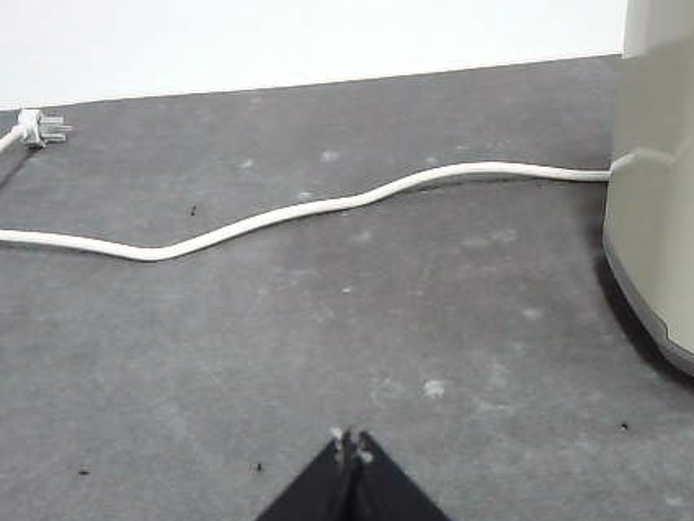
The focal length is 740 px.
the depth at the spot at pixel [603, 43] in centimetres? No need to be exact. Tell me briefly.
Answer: Maybe 76 cm.
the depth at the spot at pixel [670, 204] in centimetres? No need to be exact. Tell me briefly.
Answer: Maybe 29 cm.
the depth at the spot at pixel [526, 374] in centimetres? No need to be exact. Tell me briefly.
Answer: Maybe 33 cm.
